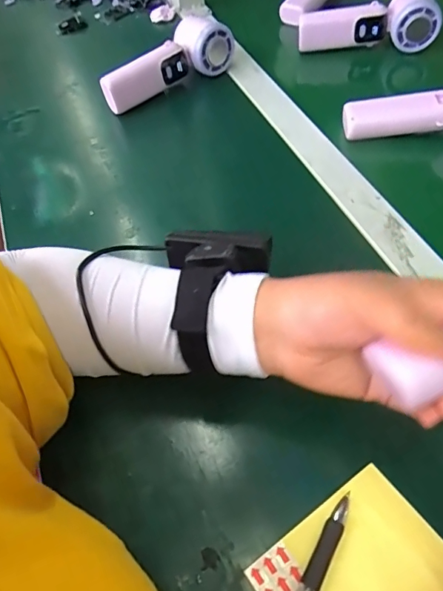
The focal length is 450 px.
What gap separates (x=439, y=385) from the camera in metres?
0.207

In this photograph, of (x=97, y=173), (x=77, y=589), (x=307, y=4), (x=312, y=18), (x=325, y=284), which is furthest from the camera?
(x=307, y=4)

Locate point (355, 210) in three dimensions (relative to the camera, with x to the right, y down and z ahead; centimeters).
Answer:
(12.3, -7.7, 41.8)

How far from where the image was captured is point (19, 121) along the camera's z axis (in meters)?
0.567

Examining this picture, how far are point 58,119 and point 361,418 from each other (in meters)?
0.494

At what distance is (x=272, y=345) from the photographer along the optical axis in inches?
9.88

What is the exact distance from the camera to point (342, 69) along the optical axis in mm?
618

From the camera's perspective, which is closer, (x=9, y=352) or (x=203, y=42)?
(x=9, y=352)

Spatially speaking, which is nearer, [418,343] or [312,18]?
[418,343]

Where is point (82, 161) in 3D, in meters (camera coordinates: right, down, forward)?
(-0.153, -0.147, 0.504)

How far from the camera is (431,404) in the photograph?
0.213 m

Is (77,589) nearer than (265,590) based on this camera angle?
Yes

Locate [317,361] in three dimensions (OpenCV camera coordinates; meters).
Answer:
(0.052, 0.036, 0.247)

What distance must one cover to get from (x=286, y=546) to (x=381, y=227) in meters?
0.266

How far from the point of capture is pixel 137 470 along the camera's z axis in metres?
0.292

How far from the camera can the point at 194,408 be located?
32.1 centimetres

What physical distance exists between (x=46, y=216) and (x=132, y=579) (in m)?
0.341

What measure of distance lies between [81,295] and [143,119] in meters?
0.344

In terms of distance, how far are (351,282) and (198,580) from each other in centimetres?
18.7

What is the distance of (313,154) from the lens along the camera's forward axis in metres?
0.468

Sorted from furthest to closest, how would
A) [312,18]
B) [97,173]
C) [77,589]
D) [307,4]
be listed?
1. [307,4]
2. [312,18]
3. [97,173]
4. [77,589]

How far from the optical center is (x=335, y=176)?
0.447 m

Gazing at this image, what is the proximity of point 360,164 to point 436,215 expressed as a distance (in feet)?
0.398
